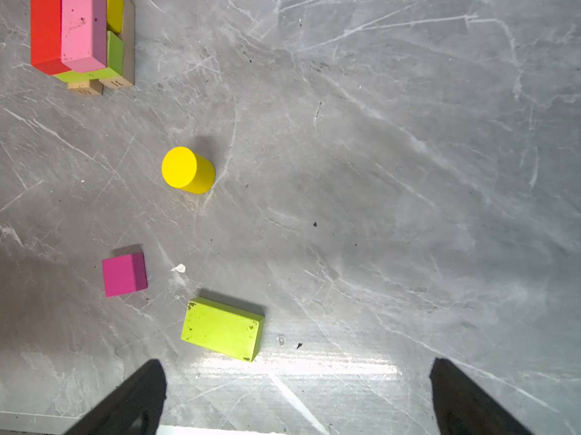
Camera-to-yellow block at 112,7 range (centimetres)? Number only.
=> 24.2
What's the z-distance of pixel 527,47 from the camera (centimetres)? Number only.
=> 19.7
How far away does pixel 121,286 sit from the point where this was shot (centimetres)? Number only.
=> 23.3
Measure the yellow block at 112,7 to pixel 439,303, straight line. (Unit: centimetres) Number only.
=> 35.2
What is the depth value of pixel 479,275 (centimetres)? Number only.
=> 19.3
